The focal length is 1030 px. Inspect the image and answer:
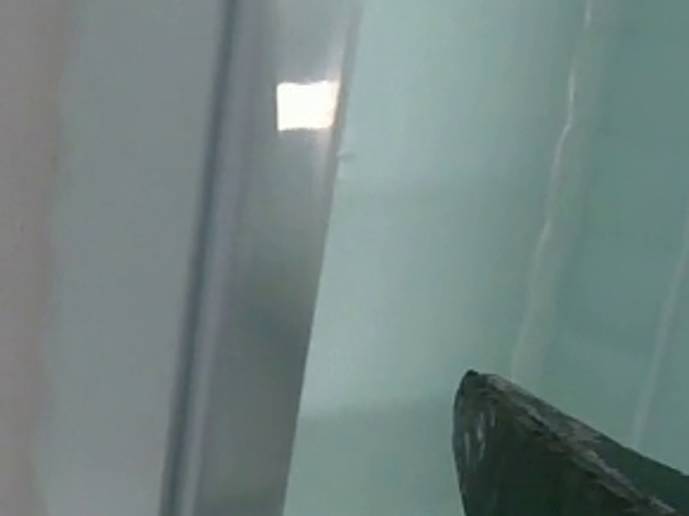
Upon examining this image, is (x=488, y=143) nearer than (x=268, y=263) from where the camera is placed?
No

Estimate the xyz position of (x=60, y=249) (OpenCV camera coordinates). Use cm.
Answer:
(-7.1, -0.2, 24.9)

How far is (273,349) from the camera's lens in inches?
4.65

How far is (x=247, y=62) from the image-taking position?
10.8 centimetres

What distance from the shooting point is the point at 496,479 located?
0.135 m

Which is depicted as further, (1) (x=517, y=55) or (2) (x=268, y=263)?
(1) (x=517, y=55)

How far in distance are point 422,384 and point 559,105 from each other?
9.5 cm

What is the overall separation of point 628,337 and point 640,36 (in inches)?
3.50

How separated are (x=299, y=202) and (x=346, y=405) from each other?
0.208 m

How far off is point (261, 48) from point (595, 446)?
5.6 cm

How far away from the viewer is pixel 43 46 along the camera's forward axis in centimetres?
23.6

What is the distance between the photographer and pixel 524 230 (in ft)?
1.092

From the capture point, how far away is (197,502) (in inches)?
4.72

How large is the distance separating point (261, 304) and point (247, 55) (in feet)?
0.090

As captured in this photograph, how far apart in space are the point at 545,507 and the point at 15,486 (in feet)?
0.609

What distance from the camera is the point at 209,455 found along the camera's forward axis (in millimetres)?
119

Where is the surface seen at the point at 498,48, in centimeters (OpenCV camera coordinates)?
(4.3, -6.0, 30.7)

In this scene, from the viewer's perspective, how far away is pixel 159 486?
124 millimetres

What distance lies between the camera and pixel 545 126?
0.325 meters

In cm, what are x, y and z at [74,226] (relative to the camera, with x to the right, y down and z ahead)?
(-6.6, -0.8, 24.3)
